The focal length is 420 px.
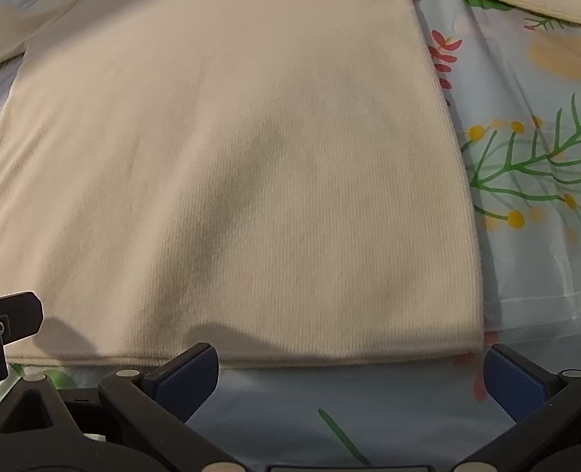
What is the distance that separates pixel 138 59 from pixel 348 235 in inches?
9.25

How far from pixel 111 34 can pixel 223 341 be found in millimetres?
307

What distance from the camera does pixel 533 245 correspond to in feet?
0.713

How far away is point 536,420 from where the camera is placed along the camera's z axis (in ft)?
0.214

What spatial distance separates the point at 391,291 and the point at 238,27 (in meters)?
0.242

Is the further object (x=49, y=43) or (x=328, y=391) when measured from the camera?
(x=49, y=43)

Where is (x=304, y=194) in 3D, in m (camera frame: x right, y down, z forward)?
(0.008, -0.024, 0.249)

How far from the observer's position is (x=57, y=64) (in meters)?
0.349

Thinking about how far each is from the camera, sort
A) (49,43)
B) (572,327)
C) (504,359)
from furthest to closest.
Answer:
(49,43)
(572,327)
(504,359)

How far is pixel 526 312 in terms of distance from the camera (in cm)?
20.5

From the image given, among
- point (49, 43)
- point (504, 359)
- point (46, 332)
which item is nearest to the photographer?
point (504, 359)

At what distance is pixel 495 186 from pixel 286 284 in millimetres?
133

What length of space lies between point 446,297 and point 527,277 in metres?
0.049

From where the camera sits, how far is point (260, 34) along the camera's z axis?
0.315 metres

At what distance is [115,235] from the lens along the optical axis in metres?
0.257

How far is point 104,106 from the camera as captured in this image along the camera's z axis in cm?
30.8

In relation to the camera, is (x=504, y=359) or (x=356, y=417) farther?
(x=356, y=417)

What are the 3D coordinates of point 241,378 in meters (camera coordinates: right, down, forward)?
(-0.026, 0.072, 0.214)

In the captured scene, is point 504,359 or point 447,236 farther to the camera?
point 447,236

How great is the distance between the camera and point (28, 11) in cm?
42.0

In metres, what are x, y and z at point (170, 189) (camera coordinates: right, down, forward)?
(-0.074, -0.029, 0.262)

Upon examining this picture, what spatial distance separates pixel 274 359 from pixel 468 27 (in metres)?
0.279

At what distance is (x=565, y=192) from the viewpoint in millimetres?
229
